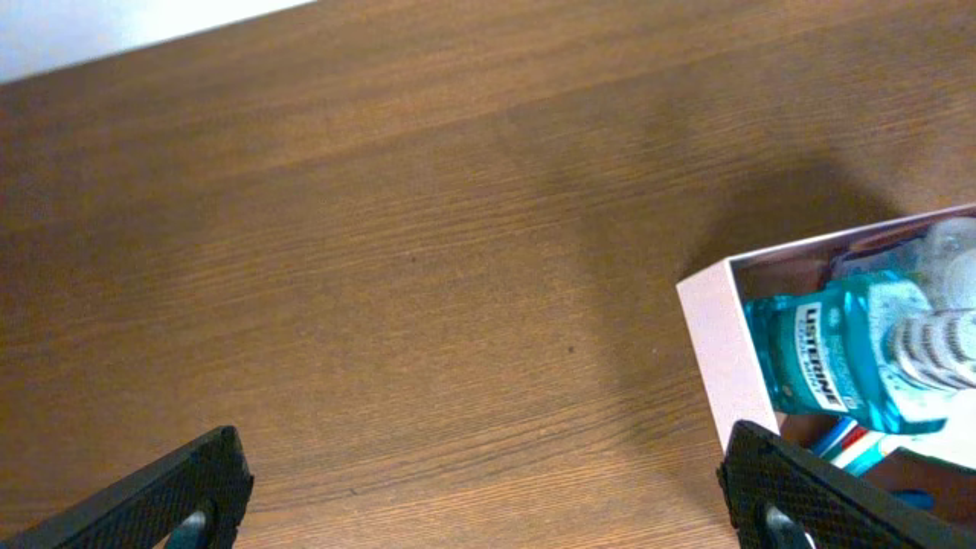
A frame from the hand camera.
The axial distance from the jaws to the mouthwash bottle near (865,356) is 11.6 cm.
Relative to my fingers, the mouthwash bottle near (865,356) is on my right.
